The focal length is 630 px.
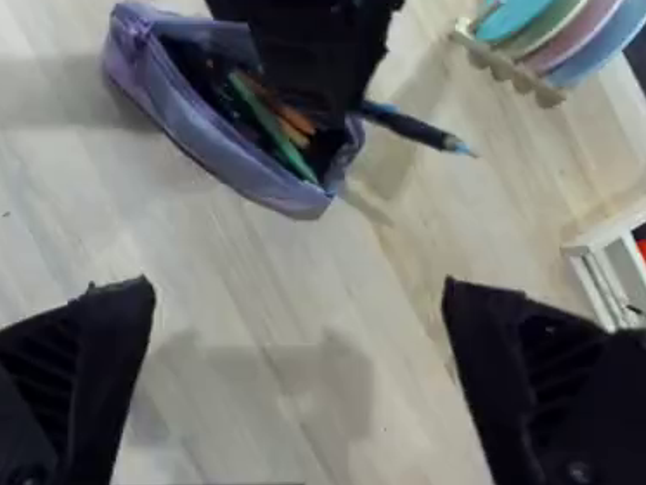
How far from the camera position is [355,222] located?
556mm

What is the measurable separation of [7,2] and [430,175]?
382 millimetres

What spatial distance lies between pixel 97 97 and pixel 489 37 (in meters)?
0.331

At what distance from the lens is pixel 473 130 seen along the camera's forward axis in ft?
1.940

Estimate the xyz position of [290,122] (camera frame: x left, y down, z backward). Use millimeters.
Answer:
(27, -99, -524)

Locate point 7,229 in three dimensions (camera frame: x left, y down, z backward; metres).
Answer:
(0.247, -0.010, -0.487)

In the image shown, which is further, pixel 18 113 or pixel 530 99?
pixel 530 99

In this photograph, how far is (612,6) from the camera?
0.497 meters

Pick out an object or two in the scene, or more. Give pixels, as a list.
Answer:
- bag (229,104)

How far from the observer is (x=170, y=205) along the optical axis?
0.519m

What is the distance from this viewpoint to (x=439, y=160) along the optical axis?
0.580 m

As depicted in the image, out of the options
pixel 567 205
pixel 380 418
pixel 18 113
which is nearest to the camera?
pixel 18 113

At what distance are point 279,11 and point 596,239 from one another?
0.413 meters

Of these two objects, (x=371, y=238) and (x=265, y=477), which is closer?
(x=265, y=477)

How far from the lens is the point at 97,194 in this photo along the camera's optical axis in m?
0.506

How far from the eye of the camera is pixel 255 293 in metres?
0.530

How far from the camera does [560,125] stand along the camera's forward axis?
2.013 ft

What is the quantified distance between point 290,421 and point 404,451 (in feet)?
0.343
